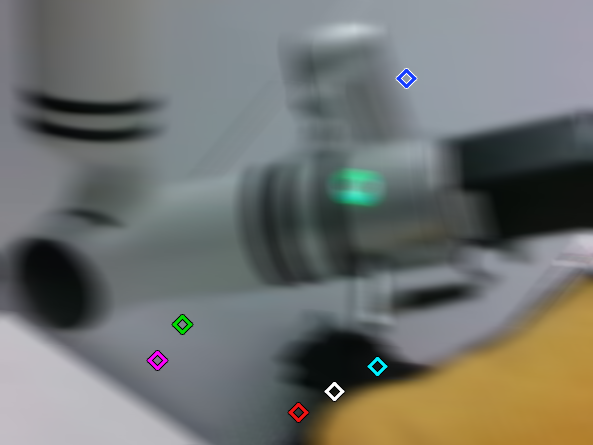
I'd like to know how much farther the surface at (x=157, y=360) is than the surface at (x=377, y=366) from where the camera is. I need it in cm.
19
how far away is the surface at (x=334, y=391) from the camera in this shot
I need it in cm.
51
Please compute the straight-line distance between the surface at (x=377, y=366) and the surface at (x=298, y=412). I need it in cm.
7
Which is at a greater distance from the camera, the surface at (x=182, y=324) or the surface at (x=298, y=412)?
surface at (x=182, y=324)
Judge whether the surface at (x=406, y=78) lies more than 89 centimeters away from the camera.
No
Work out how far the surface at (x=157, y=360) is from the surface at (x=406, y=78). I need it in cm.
41
